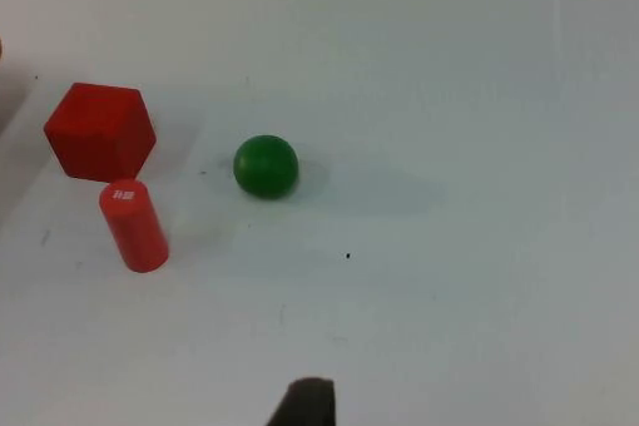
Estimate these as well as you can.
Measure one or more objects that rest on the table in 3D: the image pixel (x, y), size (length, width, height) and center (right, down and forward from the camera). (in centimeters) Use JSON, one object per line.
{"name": "red cylinder", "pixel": [125, 204], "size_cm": [2.8, 2.5, 6.0], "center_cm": [-11.3, 1.2, 48.3]}
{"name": "green ball", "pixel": [266, 167], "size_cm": [4.2, 2.9, 3.8], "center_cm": [-3.5, -2.6, 52.4]}

